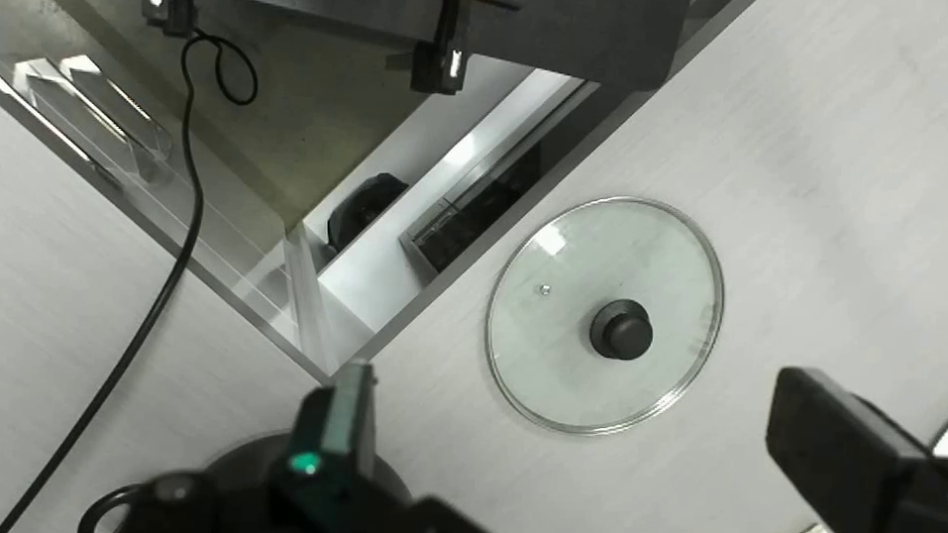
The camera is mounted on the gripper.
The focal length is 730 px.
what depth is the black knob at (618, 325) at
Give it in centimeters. 69.5
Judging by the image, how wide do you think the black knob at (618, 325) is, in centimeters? 5.9
